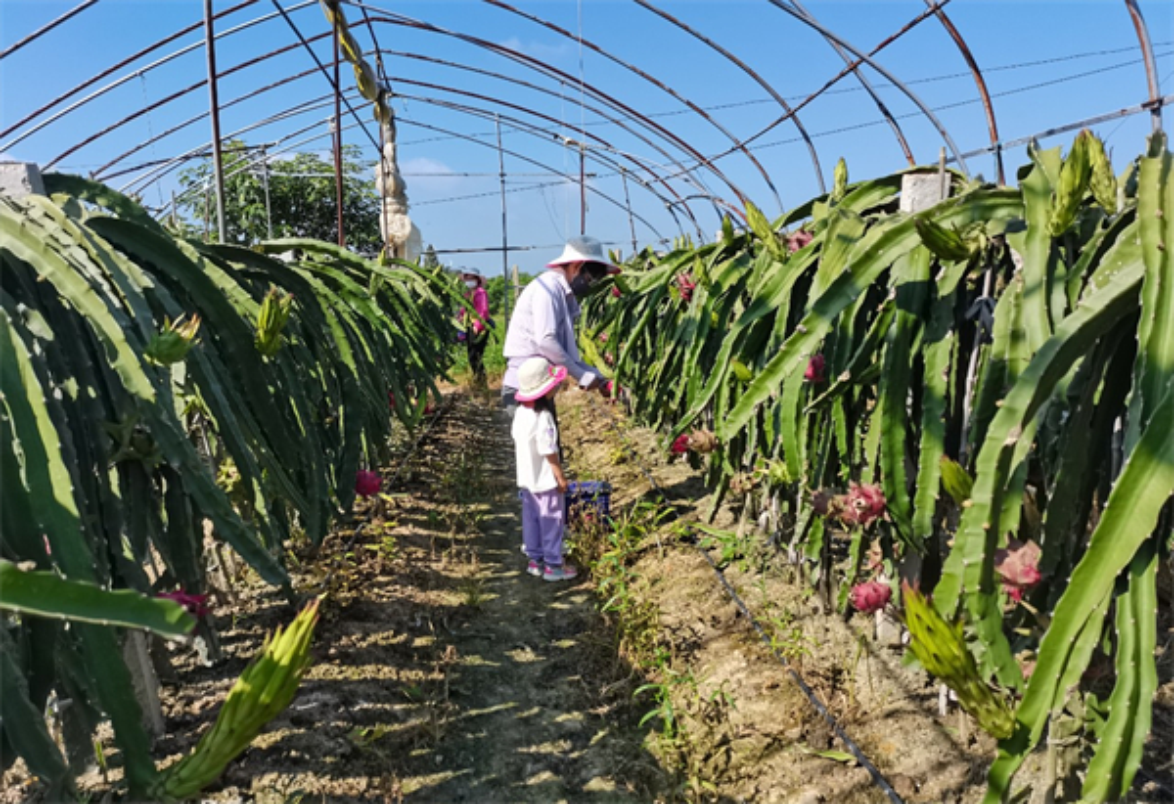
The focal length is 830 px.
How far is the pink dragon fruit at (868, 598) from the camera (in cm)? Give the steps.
Opposite edges: (849, 596), (891, 596)
Real span ≈ 8.8 cm
Span in pixels = 891 − 849 = 42 px
Distance = focal length × real span / span in pixels = 830 × 8.8 / 42 = 173.9 cm
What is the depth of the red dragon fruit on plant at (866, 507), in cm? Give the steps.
Opposite edges: (843, 504), (885, 504)
Real span ≈ 8.5 cm
Span in pixels = 885 − 843 = 42 px
Distance = focal length × real span / span in pixels = 830 × 8.5 / 42 = 168.0 cm
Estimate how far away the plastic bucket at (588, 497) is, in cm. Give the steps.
Opposite edges: (565, 500), (610, 500)
Real span ≈ 19.8 cm
Span in pixels = 610 − 565 = 45 px
Distance = focal length × real span / span in pixels = 830 × 19.8 / 45 = 365.2 cm
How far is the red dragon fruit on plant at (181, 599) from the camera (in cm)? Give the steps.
Opposite edges: (158, 593), (209, 613)
Real span ≈ 8.6 cm
Span in pixels = √((209 − 158)² + (613 − 593)²) = 55 px
Distance = focal length × real span / span in pixels = 830 × 8.6 / 55 = 129.8 cm
